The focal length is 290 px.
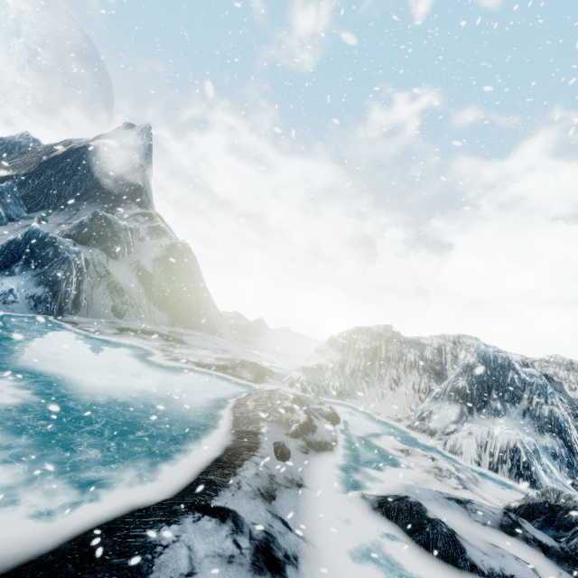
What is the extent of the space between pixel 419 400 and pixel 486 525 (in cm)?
1122

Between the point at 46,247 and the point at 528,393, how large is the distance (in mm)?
33792

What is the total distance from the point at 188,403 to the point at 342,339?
41.1 feet

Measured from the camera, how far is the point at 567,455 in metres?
12.2

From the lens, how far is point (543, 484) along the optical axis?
9820mm

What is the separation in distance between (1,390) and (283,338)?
136 ft

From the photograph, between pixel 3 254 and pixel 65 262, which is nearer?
pixel 3 254

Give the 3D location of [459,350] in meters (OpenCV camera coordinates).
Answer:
(12.34, 4.49, 20.95)

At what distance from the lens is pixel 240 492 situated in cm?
489

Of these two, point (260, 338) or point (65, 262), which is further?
point (260, 338)

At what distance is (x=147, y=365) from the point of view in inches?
538

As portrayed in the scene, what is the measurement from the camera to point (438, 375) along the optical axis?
19.0 m

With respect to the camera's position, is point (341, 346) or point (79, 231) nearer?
point (341, 346)

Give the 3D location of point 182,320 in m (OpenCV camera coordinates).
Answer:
(-11.69, 3.43, 31.83)

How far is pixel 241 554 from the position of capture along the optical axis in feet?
11.6

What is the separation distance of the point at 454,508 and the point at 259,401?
603 centimetres

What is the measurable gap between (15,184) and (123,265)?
20.9 meters

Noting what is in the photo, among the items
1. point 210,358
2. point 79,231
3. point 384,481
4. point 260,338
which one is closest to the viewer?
point 384,481

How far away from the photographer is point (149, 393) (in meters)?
10.2

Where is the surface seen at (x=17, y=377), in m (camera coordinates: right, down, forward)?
(-7.84, 2.54, 8.34)

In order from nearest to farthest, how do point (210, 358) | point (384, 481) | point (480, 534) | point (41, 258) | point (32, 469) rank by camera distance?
point (32, 469), point (480, 534), point (384, 481), point (210, 358), point (41, 258)

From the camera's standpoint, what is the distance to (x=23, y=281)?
1984 cm

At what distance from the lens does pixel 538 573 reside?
5.12 metres
